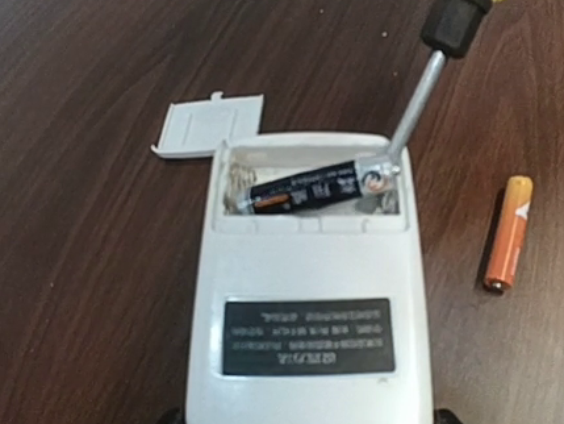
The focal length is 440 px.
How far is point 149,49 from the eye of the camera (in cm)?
24.9

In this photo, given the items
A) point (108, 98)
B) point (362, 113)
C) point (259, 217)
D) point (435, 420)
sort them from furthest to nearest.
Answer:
point (108, 98)
point (362, 113)
point (259, 217)
point (435, 420)

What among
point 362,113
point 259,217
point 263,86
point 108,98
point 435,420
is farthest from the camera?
point 108,98

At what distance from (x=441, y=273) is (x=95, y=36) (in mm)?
268

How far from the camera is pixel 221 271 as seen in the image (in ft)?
0.332

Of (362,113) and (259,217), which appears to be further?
(362,113)

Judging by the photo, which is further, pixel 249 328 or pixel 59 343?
pixel 59 343

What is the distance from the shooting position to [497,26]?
199 millimetres

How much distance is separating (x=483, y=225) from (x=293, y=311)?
9.4 centimetres

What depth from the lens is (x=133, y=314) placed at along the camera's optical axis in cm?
16.7

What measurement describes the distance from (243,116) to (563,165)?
142mm

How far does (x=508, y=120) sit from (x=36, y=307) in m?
0.226

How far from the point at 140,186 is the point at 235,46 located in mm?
94

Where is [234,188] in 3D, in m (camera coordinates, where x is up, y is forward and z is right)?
(0.006, 0.118, -0.013)

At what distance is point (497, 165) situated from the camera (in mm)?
163

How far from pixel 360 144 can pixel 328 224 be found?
2.8 centimetres

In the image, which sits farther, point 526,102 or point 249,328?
point 526,102

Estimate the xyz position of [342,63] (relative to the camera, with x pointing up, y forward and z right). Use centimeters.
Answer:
(7.2, 20.7, 2.9)

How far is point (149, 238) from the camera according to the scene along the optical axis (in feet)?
0.599

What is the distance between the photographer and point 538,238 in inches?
5.70

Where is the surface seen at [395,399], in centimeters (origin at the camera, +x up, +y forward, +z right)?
(-3.9, 8.3, 2.3)

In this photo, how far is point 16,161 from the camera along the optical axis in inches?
9.12

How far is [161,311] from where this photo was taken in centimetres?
16.5
